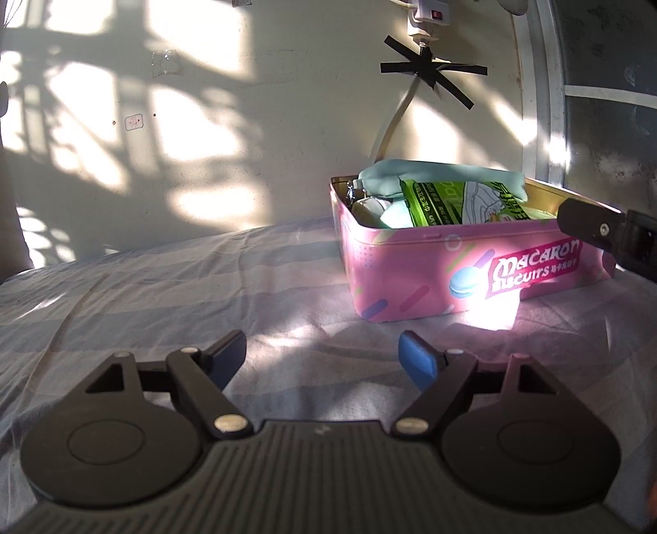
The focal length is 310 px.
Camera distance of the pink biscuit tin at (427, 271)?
20.3cm.
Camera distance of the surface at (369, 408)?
15.2cm.
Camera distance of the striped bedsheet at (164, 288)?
30.7cm.
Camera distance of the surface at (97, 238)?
45.7cm.
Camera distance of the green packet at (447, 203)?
25.7cm.
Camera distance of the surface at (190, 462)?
4.6cm.
